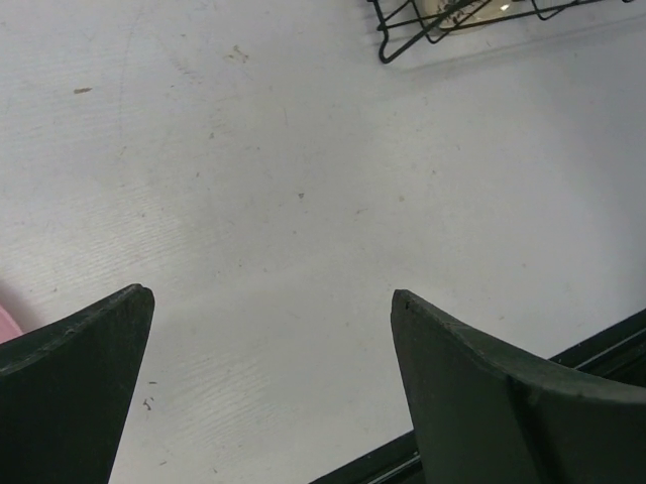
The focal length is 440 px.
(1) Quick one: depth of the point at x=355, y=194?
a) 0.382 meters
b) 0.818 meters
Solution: a
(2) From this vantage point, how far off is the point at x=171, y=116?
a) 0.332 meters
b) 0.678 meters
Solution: a
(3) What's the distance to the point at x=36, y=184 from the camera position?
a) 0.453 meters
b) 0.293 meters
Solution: b
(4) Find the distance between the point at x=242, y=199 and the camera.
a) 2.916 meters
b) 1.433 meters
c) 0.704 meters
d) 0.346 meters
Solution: d
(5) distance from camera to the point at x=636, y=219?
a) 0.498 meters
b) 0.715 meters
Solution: a
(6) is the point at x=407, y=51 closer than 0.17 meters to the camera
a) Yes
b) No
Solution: b
